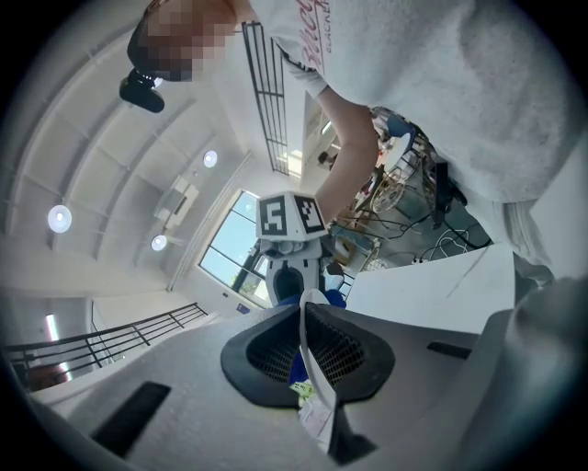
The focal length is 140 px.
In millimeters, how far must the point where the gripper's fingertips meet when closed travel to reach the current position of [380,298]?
561

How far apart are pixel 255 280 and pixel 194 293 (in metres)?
2.451

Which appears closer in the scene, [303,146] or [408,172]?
[408,172]

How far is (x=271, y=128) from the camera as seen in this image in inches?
129.13

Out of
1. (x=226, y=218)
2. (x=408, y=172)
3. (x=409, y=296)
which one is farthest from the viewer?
(x=226, y=218)

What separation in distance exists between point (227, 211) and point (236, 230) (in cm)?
91.1

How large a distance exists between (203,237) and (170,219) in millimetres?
1477

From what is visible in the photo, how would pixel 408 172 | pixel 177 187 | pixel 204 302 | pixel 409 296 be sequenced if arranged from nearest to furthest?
pixel 409 296 < pixel 408 172 < pixel 177 187 < pixel 204 302

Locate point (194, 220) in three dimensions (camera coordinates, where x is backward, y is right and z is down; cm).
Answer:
(-454.9, -397.8, -55.7)

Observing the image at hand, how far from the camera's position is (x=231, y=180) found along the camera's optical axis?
15.888 ft

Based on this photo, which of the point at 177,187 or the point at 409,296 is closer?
the point at 409,296

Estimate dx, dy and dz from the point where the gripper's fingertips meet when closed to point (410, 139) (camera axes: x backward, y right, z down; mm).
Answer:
(-1186, 1419, -1286)

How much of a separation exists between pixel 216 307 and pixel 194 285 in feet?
3.934

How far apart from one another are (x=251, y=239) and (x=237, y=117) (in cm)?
409.6

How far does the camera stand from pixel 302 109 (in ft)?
7.518

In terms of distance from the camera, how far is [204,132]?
3.583 meters

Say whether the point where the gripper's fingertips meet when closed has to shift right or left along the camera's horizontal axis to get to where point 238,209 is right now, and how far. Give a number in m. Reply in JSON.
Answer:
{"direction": "left", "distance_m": 2.417}

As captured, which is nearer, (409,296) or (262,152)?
(409,296)

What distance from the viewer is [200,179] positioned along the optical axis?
4565 millimetres

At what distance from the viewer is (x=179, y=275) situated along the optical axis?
13.491 ft

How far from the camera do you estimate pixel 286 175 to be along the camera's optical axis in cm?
529.7

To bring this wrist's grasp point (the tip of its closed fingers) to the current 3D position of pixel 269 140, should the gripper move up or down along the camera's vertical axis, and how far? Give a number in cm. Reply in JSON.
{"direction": "up", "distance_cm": 297.6}

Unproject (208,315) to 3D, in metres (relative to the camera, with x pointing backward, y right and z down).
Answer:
(-3.559, -2.860, 2.546)

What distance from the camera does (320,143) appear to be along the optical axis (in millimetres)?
4773

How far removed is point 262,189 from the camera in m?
5.209

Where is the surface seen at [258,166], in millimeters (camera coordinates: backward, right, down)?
(-5359, -1696, -2884)

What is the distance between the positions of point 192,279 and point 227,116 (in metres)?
5.707
